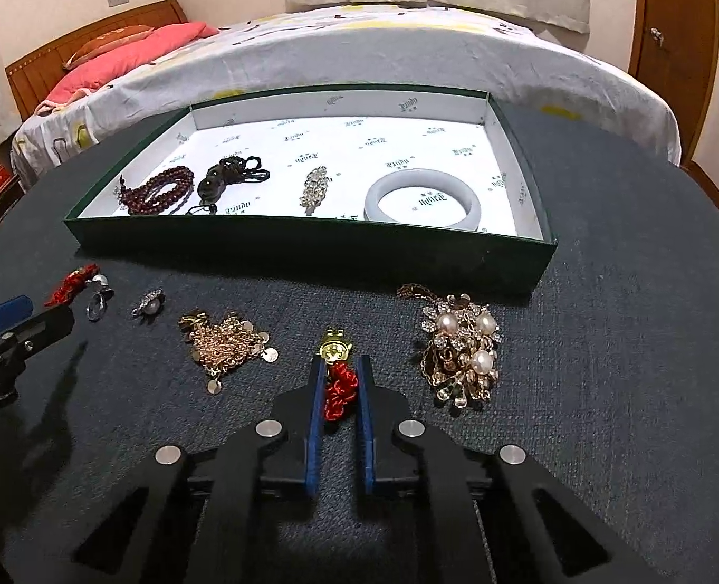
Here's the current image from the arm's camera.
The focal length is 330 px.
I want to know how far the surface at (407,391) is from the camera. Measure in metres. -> ~0.124 m
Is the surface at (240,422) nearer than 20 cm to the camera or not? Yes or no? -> yes
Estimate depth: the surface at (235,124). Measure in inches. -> ~12.2 in
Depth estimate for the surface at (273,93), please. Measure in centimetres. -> ~28.0 cm
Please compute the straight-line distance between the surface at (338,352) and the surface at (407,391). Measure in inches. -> ~1.3 in
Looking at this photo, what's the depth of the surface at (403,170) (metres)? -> ~0.200 m
